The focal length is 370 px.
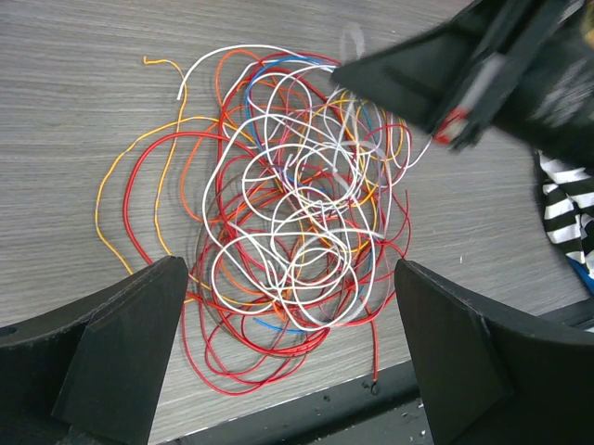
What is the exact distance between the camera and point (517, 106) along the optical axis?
189mm

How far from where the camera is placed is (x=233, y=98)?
0.32 metres

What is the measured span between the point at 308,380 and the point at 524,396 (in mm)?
290

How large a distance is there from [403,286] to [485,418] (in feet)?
0.20

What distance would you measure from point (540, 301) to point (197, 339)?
0.47 metres

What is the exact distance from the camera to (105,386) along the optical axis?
0.09 m

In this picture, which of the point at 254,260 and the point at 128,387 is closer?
the point at 128,387

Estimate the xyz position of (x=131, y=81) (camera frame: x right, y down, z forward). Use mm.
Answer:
(-132, -114, 286)

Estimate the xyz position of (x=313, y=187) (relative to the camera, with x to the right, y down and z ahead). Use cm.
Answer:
(1.5, -3.5, 34.8)

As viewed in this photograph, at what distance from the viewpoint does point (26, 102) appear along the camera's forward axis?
10.00 inches

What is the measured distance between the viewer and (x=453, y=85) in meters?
0.20

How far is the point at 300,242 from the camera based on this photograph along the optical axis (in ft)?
1.12

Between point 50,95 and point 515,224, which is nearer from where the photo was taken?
point 50,95

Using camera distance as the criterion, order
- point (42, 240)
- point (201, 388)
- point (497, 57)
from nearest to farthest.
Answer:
1. point (497, 57)
2. point (42, 240)
3. point (201, 388)

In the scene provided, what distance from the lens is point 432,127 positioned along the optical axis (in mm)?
211

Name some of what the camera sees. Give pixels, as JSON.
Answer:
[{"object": "cables", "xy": [297, 233]}]

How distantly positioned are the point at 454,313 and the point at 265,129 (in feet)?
0.84

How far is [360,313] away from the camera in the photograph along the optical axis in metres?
0.36
